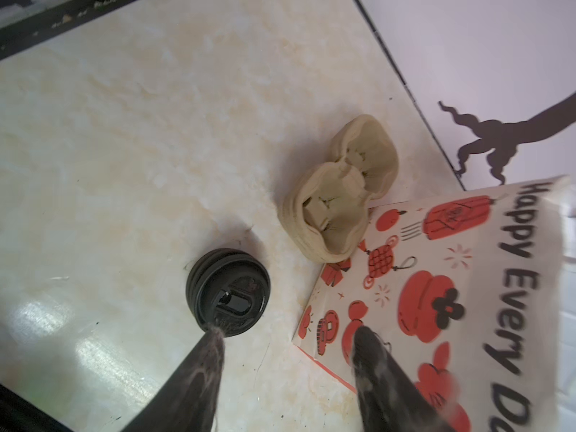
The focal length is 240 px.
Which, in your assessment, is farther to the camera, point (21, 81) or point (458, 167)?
point (458, 167)

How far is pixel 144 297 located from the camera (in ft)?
0.890

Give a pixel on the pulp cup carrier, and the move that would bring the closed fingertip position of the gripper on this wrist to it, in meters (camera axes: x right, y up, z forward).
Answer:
[337, 194], offset (0.069, 0.075, 0.238)

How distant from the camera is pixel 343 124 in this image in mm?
426

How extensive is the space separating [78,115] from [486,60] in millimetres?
651

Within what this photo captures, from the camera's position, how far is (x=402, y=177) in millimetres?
490

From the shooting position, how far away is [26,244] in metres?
0.228

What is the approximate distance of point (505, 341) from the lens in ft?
0.514

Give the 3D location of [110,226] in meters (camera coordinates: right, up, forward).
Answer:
(-0.192, -0.011, 0.260)

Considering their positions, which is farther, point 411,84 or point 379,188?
point 411,84

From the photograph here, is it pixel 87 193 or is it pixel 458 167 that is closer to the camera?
pixel 87 193

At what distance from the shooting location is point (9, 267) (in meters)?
0.222

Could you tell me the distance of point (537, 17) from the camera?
37.2cm

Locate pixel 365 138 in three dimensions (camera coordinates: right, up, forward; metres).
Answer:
(0.119, 0.113, 0.370)

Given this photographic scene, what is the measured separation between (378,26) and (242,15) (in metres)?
0.320

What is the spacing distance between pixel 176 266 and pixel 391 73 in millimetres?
528

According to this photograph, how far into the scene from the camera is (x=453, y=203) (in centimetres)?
23.9

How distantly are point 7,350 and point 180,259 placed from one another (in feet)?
0.512
